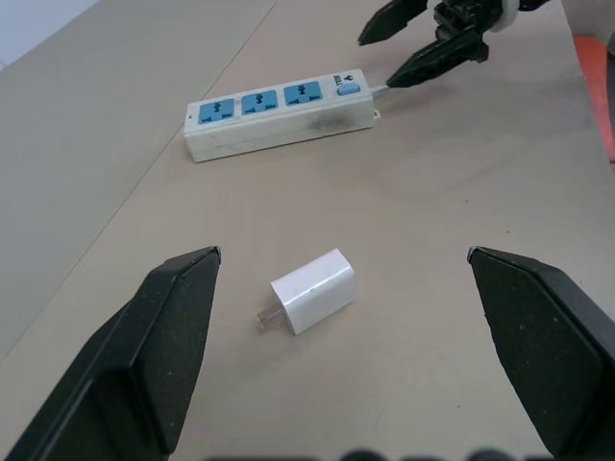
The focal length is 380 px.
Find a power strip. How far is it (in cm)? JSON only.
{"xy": [323, 106], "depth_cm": 33.4}
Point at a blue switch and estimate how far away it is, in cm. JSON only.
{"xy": [347, 88], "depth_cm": 33.6}
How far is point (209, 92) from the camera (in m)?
0.44
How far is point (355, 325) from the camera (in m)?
0.23
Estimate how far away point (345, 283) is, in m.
0.22
